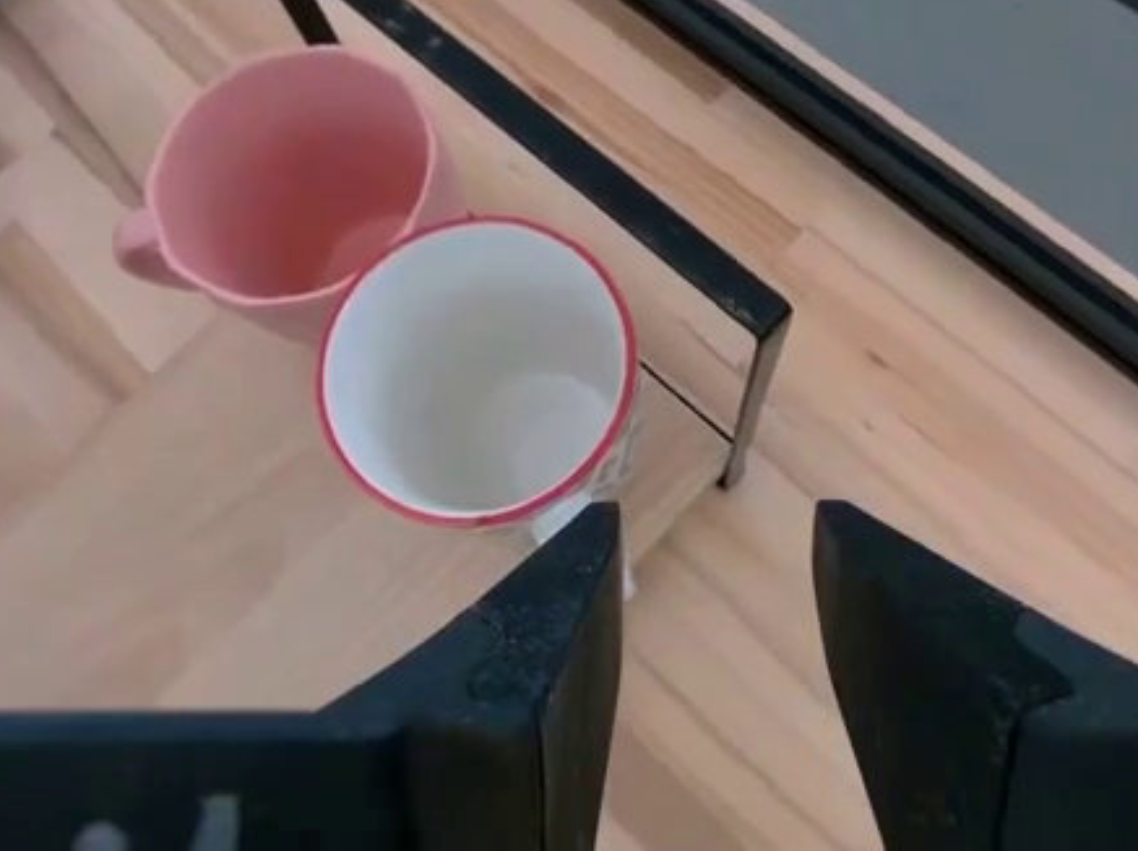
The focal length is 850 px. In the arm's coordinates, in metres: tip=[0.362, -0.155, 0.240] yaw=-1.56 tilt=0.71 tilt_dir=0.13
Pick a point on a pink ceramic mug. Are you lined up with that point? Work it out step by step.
Pink ceramic mug: at (303, 173)
Where the gripper would land, going straight down: (741, 642)
Error right in the image ≈ -0.142 m
Error up in the image ≈ 0.149 m
Image right, in the arm's axes = (cos(yaw), sin(yaw)) = (cos(-1.56), sin(-1.56)) = (0.011, -1.000)
Image up, in the arm's axes = (-sin(yaw), cos(yaw)) = (1.000, 0.011)
Move = error right · image right + error up · image up = -0.142 · (0.011, -1.000) + 0.149 · (1.000, 0.011) = (0.147, 0.144) m
Goal = tip + move = (0.362, -0.155) + (0.147, 0.144) = (0.509, -0.011) m
Distance to move = √(0.147² + 0.144²) = 0.206 m
Lined up (within 0.02 m)? 0.206 ≥ 0.02, so no
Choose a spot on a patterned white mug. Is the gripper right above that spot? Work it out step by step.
Patterned white mug: at (477, 360)
Where the gripper would land, going straight down: (741, 642)
Error right in the image ≈ -0.077 m
Error up in the image ≈ 0.077 m
Image right, in the arm's axes = (cos(yaw), sin(yaw)) = (cos(-1.56), sin(-1.56)) = (0.011, -1.000)
Image up, in the arm's axes = (-sin(yaw), cos(yaw)) = (1.000, 0.011)
Move = error right · image right + error up · image up = -0.077 · (0.011, -1.000) + 0.077 · (1.000, 0.011) = (0.076, 0.078) m
Goal = tip + move = (0.362, -0.155) + (0.076, 0.078) = (0.438, -0.077) m
Distance to move = √(0.076² + 0.078²) = 0.109 m
Lined up (within 0.02 m)? 0.109 ≥ 0.02, so no
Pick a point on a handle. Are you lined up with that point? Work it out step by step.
Handle: at (141, 256)
Where the gripper would land, going straight down: (741, 642)
Error right in the image ≈ -0.184 m
Error up in the image ≈ 0.111 m
Image right, in the arm's axes = (cos(yaw), sin(yaw)) = (cos(-1.56), sin(-1.56)) = (0.011, -1.000)
Image up, in the arm's axes = (-sin(yaw), cos(yaw)) = (1.000, 0.011)
Move = error right · image right + error up · image up = -0.184 · (0.011, -1.000) + 0.111 · (1.000, 0.011) = (0.109, 0.185) m
Goal = tip + move = (0.362, -0.155) + (0.109, 0.185) = (0.471, 0.030) m
Distance to move = √(0.109² + 0.185²) = 0.215 m
Lined up (within 0.02 m)? 0.215 ≥ 0.02, so no
